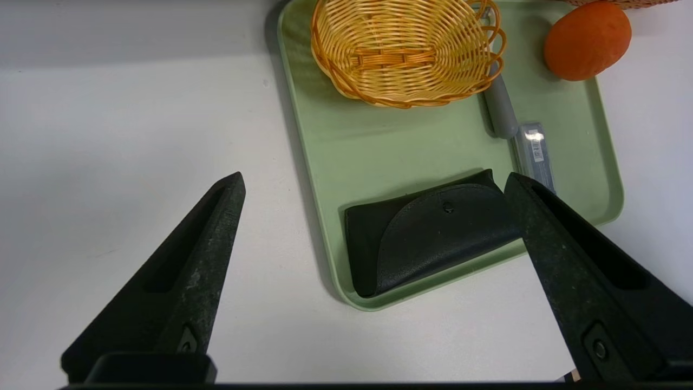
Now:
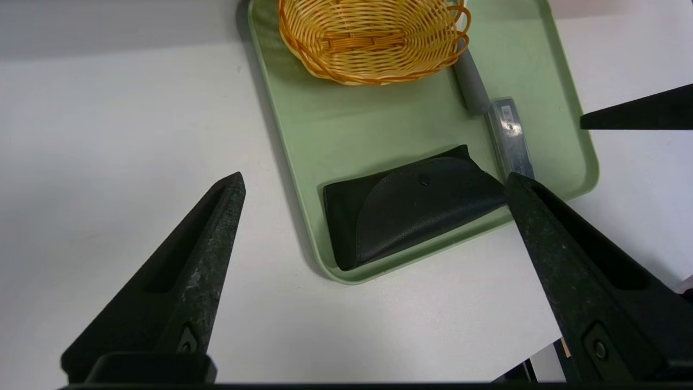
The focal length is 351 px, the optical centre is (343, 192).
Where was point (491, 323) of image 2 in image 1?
[506, 353]
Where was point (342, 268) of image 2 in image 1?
[361, 295]
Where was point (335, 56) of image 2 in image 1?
[364, 73]
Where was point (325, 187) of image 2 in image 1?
[346, 209]
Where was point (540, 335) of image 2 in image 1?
[554, 368]
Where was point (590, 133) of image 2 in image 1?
[616, 159]
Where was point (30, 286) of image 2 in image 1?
[44, 301]
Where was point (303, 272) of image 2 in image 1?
[320, 296]
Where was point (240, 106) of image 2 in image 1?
[264, 121]
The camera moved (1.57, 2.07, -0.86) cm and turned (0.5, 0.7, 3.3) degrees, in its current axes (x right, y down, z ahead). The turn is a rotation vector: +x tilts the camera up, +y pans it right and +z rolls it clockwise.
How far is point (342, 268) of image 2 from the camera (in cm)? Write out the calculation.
Same point in image 1: (361, 295)
Lens distortion: small
Without the rotation = (361, 295) rotated by (-0.5, -0.7, -3.3) degrees = (363, 297)
Shift in y = 297 − 268 = 29 px
Pixels from centre = 297 − 192 = 105 px
Depth = (focal length × move down − pixels from centre × move ahead) / shift = (351 × 2.07 − 105 × (-0.86)) / 29 = (726.57 − (-90.3)) / 29 = 816.87 / 29 = 28.2 cm
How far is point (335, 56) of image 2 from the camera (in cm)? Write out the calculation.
Same point in image 1: (364, 73)
Lens distortion: small
Without the rotation = (364, 73) rotated by (-0.5, -0.7, -3.3) degrees = (353, 76)
Shift in y = 76 − 56 = 20 px
Pixels from centre = 76 − 192 = -116 px
Depth = (focal length × move down − pixels from centre × move ahead) / shift = (351 × 2.07 − (-116) × (-0.86)) / 20 = (726.57 − 99.76) / 20 = 626.81 / 20 = 31.3 cm
